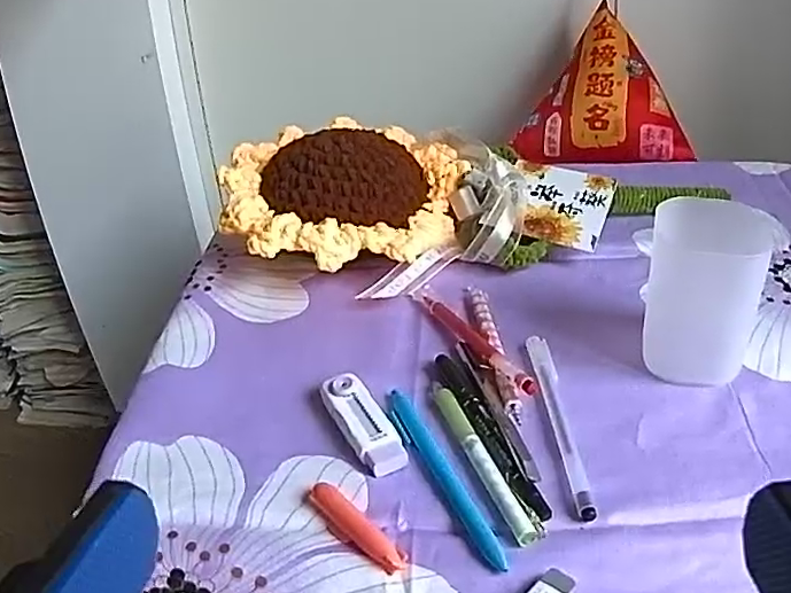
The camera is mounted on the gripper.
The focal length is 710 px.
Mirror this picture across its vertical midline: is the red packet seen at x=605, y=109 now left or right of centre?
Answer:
left
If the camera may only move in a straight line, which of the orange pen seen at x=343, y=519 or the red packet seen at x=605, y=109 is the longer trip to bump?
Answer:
the red packet
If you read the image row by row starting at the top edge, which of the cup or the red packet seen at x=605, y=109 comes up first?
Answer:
the red packet
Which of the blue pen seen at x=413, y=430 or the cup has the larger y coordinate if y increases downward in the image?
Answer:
the blue pen
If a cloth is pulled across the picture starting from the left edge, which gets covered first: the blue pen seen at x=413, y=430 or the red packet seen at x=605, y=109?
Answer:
the blue pen
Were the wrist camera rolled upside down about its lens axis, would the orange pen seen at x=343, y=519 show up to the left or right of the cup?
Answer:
right
